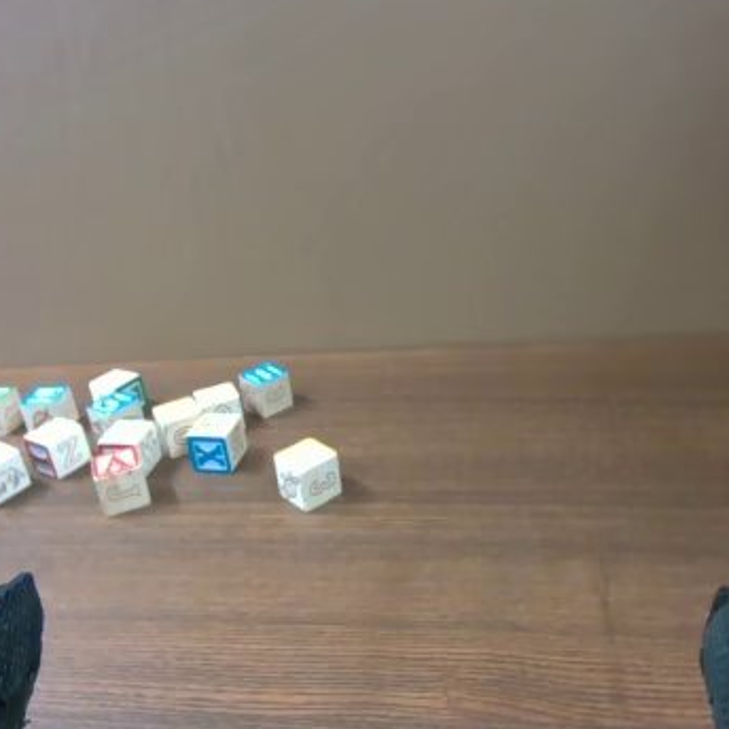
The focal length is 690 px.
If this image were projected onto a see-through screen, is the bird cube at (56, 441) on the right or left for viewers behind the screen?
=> Right.
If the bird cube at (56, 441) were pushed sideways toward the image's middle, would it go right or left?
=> Right.
